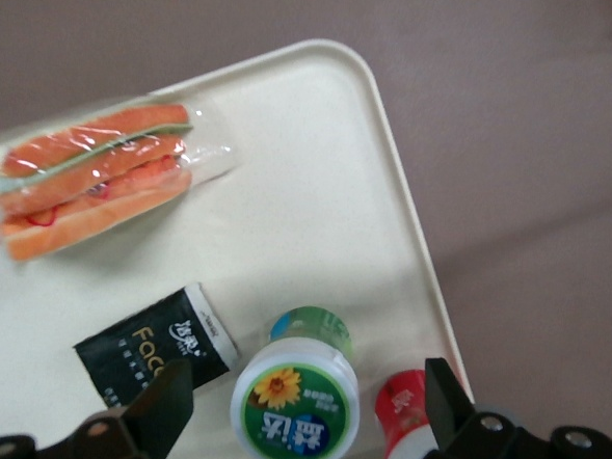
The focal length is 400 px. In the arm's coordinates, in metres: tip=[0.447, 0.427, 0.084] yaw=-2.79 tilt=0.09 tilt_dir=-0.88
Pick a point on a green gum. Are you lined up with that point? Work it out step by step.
Green gum: pixel (296, 402)
Going straight down, the gripper lands at: (314, 351)
Gap right in the image ≈ -0.009 m
Gap up in the image ≈ -0.020 m
Image right, in the arm's axes = (cos(yaw), sin(yaw)) = (cos(-2.79), sin(-2.79)) = (-0.939, -0.344)
Image up, in the arm's axes = (-sin(yaw), cos(yaw)) = (0.344, -0.939)
Move = gap right · image right + gap up · image up = -0.009 · (-0.939, -0.344) + (-0.020) · (0.344, -0.939) = (0.002, 0.022) m
Target = tip + move = (0.447, 0.427) + (0.002, 0.022) = (0.449, 0.449) m
Length of the move = √(0.002² + 0.022²) = 0.022 m
Lined up (within 0.02 m)? 0.022 ≥ 0.02, so no
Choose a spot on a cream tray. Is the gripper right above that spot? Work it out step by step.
Cream tray: pixel (313, 215)
Going straight down, the gripper lands at: (314, 351)
Gap right in the image ≈ -0.007 m
Gap up in the image ≈ 0.056 m
Image right, in the arm's axes = (cos(yaw), sin(yaw)) = (cos(-2.79), sin(-2.79)) = (-0.939, -0.344)
Image up, in the arm's axes = (-sin(yaw), cos(yaw)) = (0.344, -0.939)
Move = gap right · image right + gap up · image up = -0.007 · (-0.939, -0.344) + 0.056 · (0.344, -0.939) = (0.026, -0.050) m
Target = tip + move = (0.447, 0.427) + (0.026, -0.050) = (0.473, 0.377) m
Length of the move = √(0.026² + (-0.050)²) = 0.056 m
Lined up (within 0.02 m)? 0.056 ≥ 0.02, so no
